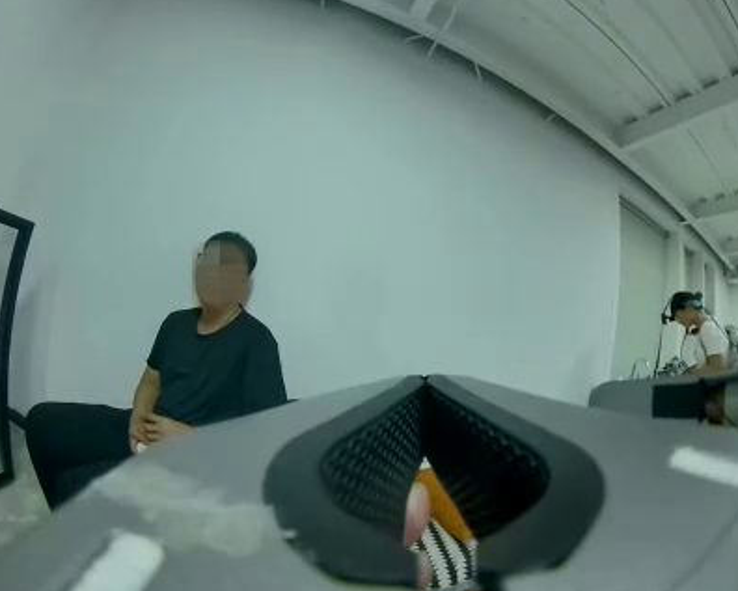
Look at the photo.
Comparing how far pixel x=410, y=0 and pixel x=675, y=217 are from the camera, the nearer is pixel x=410, y=0.
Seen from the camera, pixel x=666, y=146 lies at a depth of 1.4 metres.
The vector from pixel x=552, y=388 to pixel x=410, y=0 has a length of 2.5 metres.
